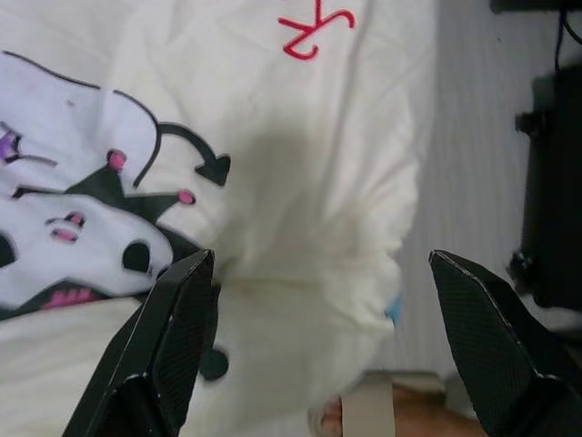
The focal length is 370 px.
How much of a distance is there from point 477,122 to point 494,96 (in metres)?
0.081

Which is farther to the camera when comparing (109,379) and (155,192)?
(155,192)

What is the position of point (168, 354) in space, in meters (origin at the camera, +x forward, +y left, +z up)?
(0.071, 0.024, -0.028)

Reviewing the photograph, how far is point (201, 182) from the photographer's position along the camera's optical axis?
0.191 meters

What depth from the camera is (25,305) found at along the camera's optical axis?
0.179m

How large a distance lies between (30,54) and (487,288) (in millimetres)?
201

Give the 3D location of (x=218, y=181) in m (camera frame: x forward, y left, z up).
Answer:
(0.195, 0.039, 0.016)

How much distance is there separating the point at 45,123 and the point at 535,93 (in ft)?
3.306

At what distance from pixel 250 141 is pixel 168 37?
6.5 centimetres

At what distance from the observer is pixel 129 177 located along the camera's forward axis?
178 millimetres

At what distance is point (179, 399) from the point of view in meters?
0.076

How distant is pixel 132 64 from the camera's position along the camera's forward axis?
17.6 cm

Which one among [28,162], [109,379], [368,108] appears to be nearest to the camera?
[109,379]

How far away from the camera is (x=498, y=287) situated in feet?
0.278

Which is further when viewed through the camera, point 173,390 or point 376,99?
point 376,99

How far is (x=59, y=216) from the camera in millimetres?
176

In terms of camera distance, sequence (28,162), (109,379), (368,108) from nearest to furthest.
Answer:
(109,379) → (28,162) → (368,108)

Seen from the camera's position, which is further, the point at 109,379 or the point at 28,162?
the point at 28,162

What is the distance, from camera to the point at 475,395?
84mm

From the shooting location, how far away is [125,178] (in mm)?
178

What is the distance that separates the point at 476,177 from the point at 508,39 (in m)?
0.343

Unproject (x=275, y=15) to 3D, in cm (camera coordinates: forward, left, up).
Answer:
(20.2, 0.9, 10.8)

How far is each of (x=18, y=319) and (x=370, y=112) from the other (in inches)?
8.55
